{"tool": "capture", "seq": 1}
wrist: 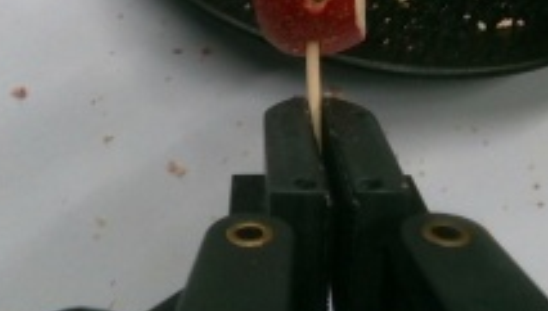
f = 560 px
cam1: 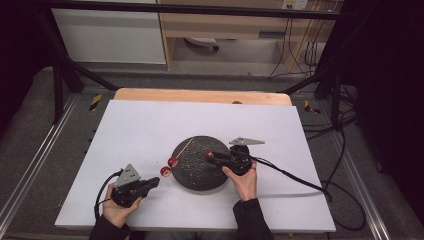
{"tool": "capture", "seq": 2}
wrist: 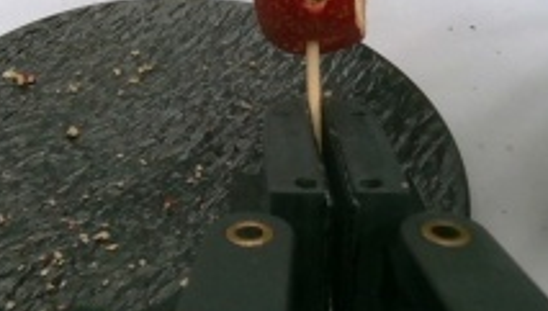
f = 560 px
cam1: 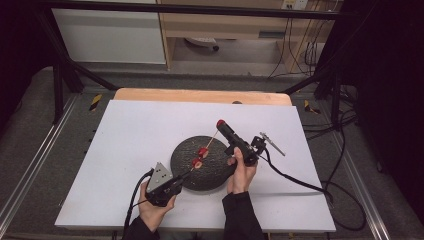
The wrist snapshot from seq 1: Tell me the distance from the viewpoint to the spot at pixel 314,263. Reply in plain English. Close to 7.9 cm.
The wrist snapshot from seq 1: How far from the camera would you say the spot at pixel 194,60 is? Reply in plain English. Around 18.0 cm.
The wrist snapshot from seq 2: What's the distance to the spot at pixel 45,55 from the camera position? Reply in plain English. Roughly 24.3 cm from the viewpoint.
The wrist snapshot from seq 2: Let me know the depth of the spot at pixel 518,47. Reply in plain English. Roughly 32.3 cm from the viewpoint.
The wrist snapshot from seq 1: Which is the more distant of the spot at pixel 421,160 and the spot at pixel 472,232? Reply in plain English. The spot at pixel 421,160.
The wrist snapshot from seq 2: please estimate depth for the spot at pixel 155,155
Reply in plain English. Roughly 21.9 cm.
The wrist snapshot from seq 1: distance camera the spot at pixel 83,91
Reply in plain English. Roughly 16.8 cm.
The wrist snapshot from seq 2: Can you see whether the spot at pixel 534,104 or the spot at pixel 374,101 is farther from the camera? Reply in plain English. Looks like the spot at pixel 534,104.
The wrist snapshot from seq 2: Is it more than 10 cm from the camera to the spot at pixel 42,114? yes
